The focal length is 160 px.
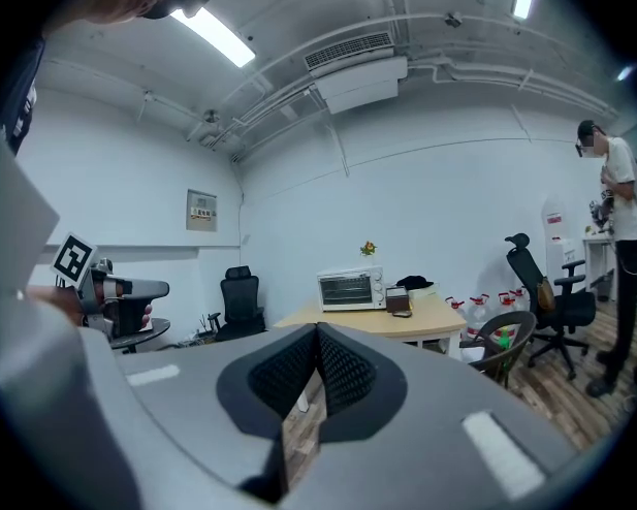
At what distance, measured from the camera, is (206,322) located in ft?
5.758

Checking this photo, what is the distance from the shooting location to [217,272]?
1.971 meters

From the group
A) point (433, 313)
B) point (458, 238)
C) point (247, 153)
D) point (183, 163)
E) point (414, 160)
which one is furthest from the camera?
point (247, 153)

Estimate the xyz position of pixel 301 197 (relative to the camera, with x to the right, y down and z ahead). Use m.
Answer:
(-0.217, -0.755, 1.969)

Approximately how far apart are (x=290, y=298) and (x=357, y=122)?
2517 mm

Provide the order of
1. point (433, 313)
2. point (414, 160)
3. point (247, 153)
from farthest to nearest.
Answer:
point (247, 153), point (414, 160), point (433, 313)

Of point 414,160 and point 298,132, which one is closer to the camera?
point 414,160

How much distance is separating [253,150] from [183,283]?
230.6 centimetres

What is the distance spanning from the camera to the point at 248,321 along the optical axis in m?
1.811

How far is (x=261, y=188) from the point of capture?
88.73 inches

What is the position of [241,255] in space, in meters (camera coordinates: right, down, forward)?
(-1.249, 0.014, 2.367)

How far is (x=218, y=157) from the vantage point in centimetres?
201.7

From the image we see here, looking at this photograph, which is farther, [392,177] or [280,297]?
[280,297]

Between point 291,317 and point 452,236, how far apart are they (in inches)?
65.11

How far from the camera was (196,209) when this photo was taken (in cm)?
174.9

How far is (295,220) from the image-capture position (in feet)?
6.611

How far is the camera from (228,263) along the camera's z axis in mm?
2142

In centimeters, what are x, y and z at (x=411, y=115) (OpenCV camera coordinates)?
(112.9, -167.8, 131.6)

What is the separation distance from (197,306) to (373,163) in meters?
2.809

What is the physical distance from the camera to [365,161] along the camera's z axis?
1.607 meters

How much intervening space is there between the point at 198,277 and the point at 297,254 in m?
1.382

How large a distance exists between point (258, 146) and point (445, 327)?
3097 mm
